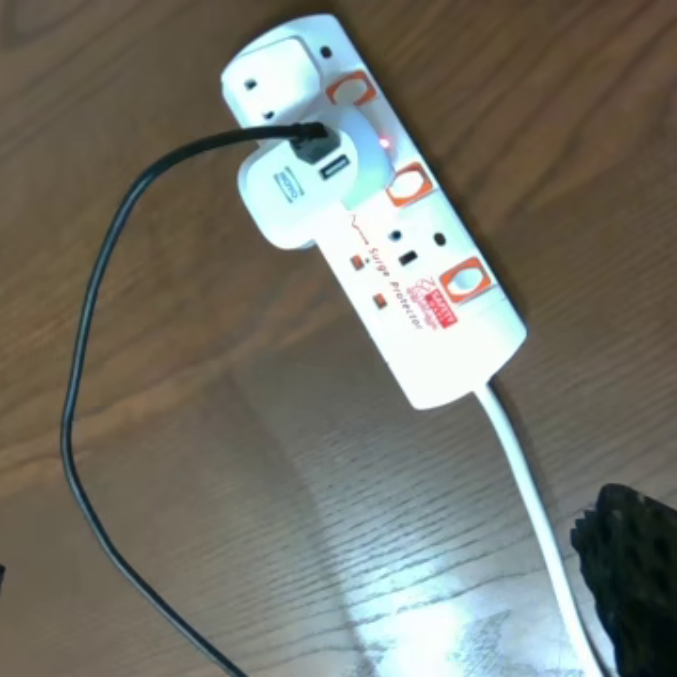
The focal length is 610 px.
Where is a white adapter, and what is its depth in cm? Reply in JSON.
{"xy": [345, 196], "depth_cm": 27.4}
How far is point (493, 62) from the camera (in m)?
0.303
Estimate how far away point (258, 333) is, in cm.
35.3
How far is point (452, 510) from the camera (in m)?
0.329
